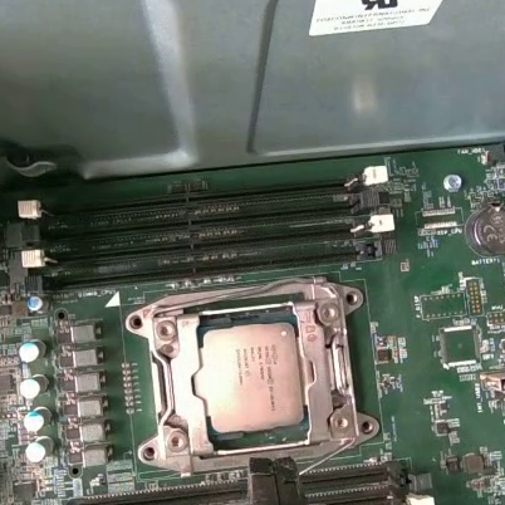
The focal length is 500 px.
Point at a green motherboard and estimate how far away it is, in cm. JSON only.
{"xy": [44, 285], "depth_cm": 19.9}
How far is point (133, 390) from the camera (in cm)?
21.3
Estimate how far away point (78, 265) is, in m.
0.21
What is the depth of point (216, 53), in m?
0.13
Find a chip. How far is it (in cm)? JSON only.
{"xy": [251, 362], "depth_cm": 20.7}
